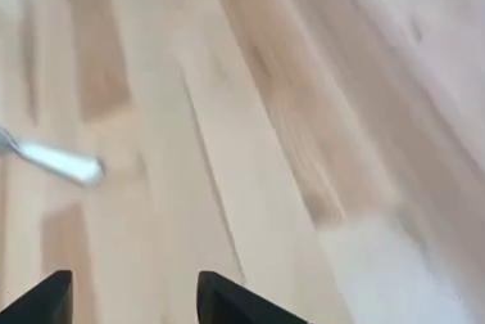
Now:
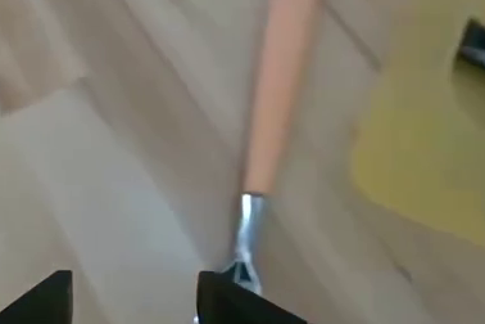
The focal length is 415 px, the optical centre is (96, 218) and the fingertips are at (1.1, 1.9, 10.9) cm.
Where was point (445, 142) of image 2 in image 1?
out of view
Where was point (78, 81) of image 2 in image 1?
[394, 211]
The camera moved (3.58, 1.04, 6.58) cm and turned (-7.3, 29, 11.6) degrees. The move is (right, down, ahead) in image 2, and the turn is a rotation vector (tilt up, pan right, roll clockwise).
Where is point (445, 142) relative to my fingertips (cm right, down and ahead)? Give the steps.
Same point in image 1: out of view, so can't triangulate
Depth by eye ≈ 16.7 cm
Right of the camera ≈ 14.3 cm
Down from the camera ≈ -3.1 cm
Offset = (right, down, depth) − fingertips = (14.3, -3.1, 16.7) − (1.1, 1.9, 10.9) = (13.2, -5.0, 5.8) cm
Is that point where the fingertips would close? no
